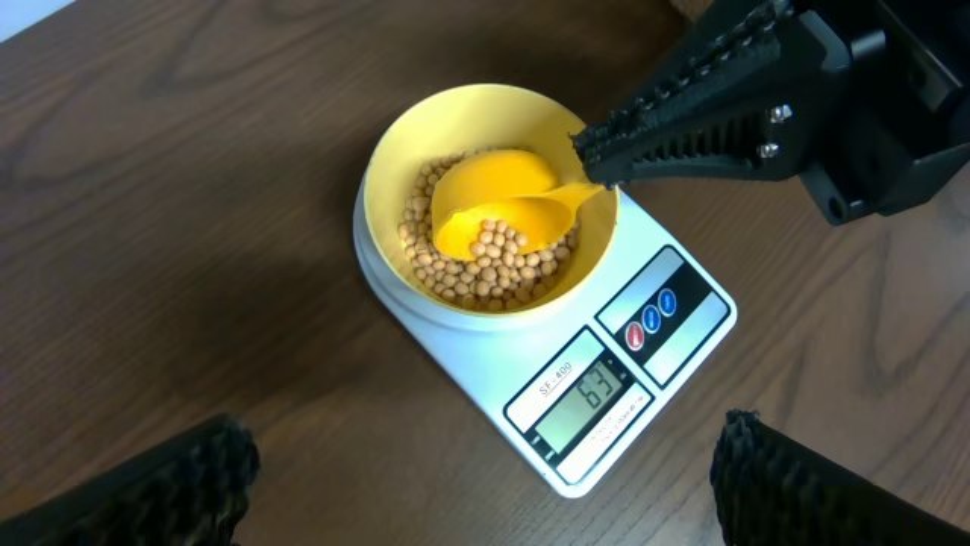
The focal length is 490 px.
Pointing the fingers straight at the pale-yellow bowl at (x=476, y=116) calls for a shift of 1 cm to the left and 3 cm up.
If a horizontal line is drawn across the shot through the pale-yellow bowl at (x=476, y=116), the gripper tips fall below it.
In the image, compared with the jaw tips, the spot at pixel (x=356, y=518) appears lower.
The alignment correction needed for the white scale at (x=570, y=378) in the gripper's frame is 4 cm to the right and 10 cm down.
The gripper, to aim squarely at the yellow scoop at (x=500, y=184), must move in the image up.
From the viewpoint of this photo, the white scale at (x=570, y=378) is 27 cm away.
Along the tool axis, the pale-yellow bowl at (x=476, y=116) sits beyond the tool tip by 21 cm.
